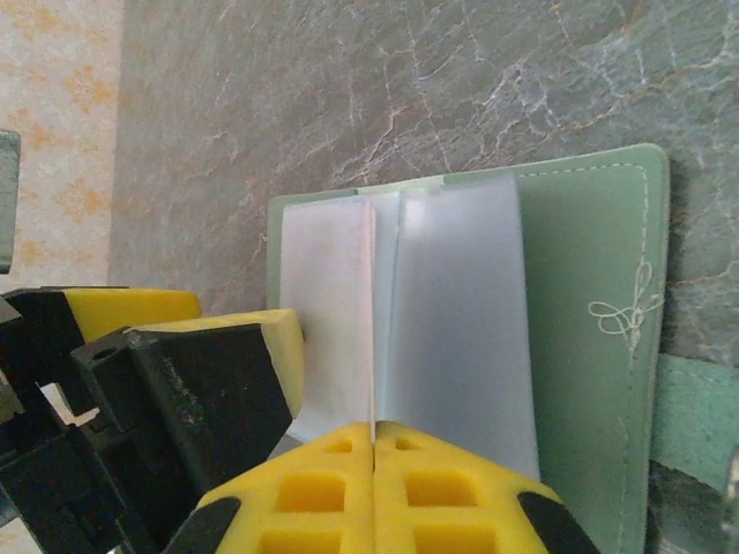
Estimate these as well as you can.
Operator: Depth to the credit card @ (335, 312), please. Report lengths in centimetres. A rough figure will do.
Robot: 16 cm
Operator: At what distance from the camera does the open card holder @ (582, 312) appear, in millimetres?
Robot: 103 mm
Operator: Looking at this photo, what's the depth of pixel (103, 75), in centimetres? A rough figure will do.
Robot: 59 cm
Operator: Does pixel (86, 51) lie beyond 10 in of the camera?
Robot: yes
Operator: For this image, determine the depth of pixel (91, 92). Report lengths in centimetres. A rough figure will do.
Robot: 58 cm
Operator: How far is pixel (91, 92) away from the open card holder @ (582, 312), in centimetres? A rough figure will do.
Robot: 68 cm
